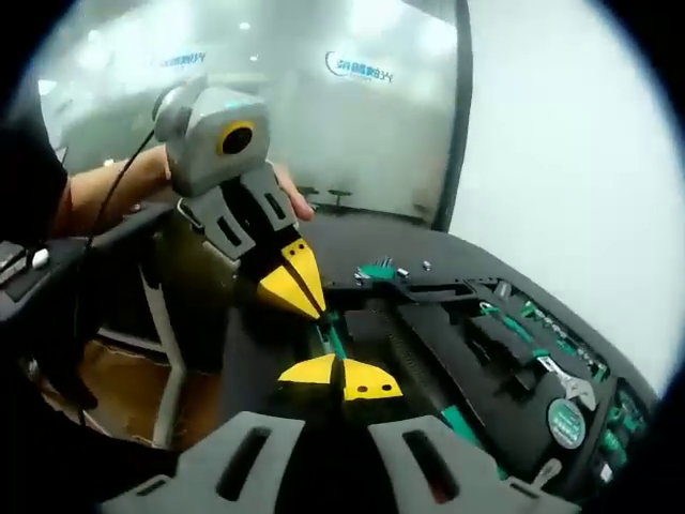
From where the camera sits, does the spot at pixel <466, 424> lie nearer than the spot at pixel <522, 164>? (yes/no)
yes
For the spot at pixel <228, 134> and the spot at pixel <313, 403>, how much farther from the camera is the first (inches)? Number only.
1.8
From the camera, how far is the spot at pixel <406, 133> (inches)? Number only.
27.7
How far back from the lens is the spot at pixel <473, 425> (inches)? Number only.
3.5
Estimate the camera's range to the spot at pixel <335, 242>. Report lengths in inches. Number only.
18.3
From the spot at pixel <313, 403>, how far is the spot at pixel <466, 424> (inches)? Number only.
4.0
